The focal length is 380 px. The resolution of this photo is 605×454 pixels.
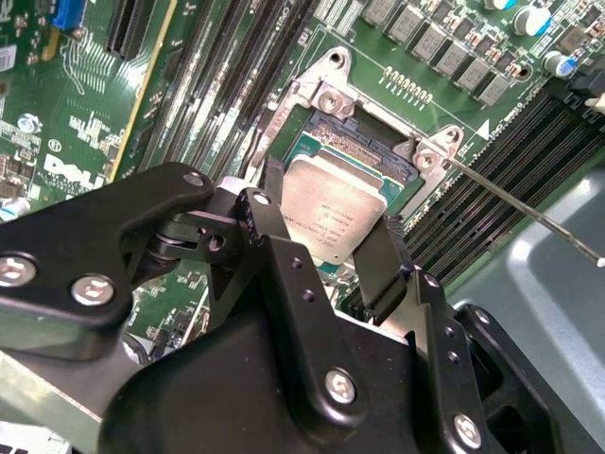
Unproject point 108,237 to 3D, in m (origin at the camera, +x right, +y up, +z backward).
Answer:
(-0.037, -0.002, -0.072)

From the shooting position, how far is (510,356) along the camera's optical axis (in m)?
0.100

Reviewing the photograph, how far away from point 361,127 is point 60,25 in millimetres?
109

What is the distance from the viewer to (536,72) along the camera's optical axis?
137 millimetres

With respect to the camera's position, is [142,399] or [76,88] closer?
[142,399]

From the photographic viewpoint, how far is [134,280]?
9.6 cm

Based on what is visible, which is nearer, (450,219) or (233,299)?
(233,299)

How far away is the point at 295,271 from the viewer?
0.274 ft

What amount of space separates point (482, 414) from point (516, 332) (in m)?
0.103

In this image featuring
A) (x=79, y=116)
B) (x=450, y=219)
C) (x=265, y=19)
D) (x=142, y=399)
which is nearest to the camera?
(x=142, y=399)

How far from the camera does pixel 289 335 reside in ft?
0.223

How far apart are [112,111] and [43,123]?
30 millimetres

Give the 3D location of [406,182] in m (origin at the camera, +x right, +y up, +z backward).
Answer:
(0.044, 0.018, -0.159)

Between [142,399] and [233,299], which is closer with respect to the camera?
[142,399]

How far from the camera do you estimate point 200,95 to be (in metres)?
0.140

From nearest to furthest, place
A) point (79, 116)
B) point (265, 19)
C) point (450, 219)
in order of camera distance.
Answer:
point (265, 19)
point (79, 116)
point (450, 219)

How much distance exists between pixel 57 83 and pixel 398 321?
0.488ft

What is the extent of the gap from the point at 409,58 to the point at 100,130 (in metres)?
0.123

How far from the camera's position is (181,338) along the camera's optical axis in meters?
0.223

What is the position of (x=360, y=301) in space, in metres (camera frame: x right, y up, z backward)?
(0.032, -0.041, -0.203)

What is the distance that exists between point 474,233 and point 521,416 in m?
0.100

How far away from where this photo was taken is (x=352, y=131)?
146 mm

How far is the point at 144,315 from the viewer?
0.212m
